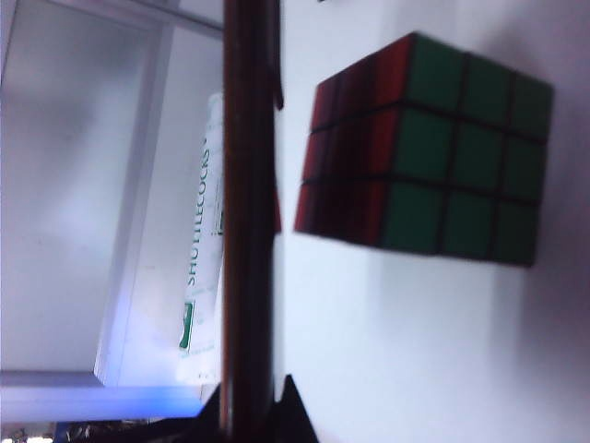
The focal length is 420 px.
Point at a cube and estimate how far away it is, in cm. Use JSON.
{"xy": [425, 159], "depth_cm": 11.0}
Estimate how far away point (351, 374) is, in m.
0.220
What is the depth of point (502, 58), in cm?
15.5
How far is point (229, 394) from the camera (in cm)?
8.2
